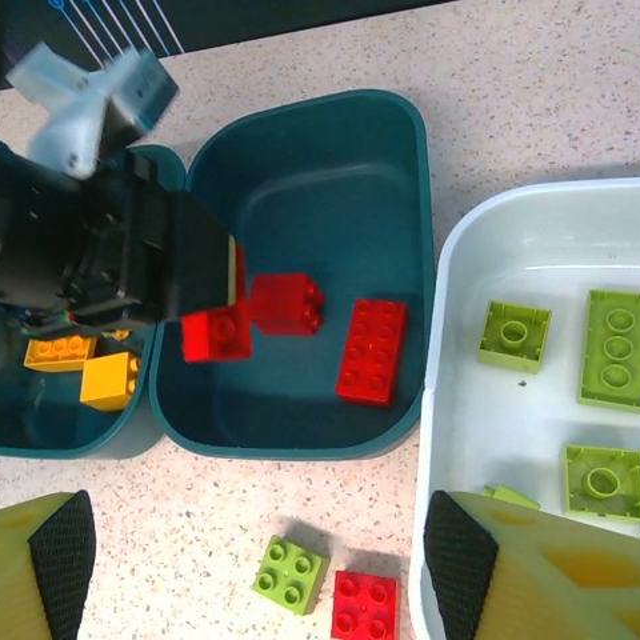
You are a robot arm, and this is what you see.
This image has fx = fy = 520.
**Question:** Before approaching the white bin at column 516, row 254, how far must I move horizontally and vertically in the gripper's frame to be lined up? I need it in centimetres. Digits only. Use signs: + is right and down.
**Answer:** 15.0, 2.3

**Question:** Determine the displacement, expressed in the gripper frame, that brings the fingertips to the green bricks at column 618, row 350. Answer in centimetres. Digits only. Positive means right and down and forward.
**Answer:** 19.0, 5.9, 17.0

